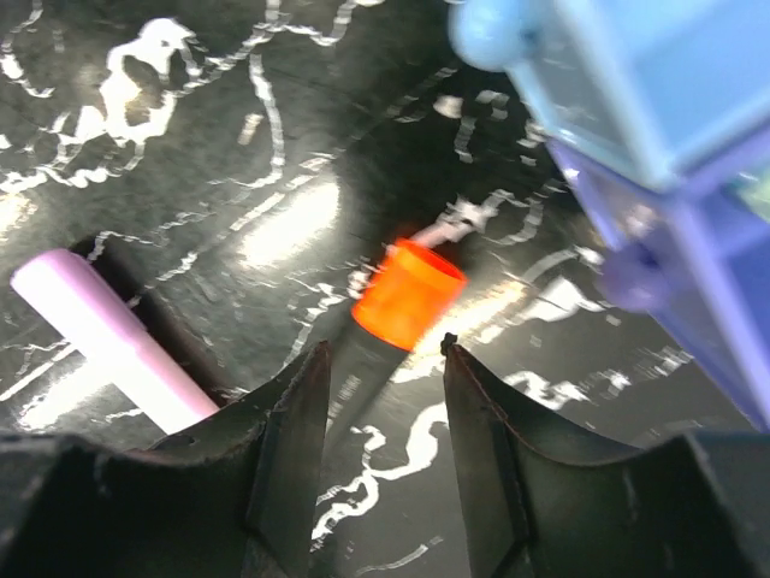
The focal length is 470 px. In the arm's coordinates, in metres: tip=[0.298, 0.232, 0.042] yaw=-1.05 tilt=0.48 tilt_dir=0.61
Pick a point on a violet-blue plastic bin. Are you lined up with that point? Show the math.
Violet-blue plastic bin: at (710, 278)
Going straight down, the gripper lands at: (386, 334)
Gap right in the picture ≈ 0.062 m
Gap up in the picture ≈ 0.045 m
Picture right, in the arm's axes = (cos(yaw), sin(yaw)) = (cos(-1.05), sin(-1.05)) = (0.498, -0.867)
Picture up, in the arm's axes = (-sin(yaw), cos(yaw)) = (0.867, 0.498)
Move = gap right · picture right + gap up · picture up = 0.062 · (0.498, -0.867) + 0.045 · (0.867, 0.498) = (0.070, -0.031) m
Target = tip + move = (0.298, 0.232) + (0.070, -0.031) = (0.368, 0.201) m
Distance to move = √(0.070² + (-0.031)²) = 0.077 m
Lined up (within 0.02 m)? 0.077 ≥ 0.02, so no
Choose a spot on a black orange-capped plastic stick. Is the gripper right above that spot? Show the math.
Black orange-capped plastic stick: at (407, 295)
Going straight down, the gripper lands at: (386, 334)
Gap right in the picture ≈ 0.007 m
Gap up in the picture ≈ 0.014 m
Picture right, in the arm's axes = (cos(yaw), sin(yaw)) = (cos(-1.05), sin(-1.05)) = (0.498, -0.867)
Picture up, in the arm's axes = (-sin(yaw), cos(yaw)) = (0.867, 0.498)
Move = gap right · picture right + gap up · picture up = 0.007 · (0.498, -0.867) + 0.014 · (0.867, 0.498) = (0.016, 0.001) m
Target = tip + move = (0.298, 0.232) + (0.016, 0.001) = (0.314, 0.233) m
Distance to move = √(0.016² + 0.001²) = 0.016 m
Lined up (within 0.02 m)? 0.016 < 0.02, so yes
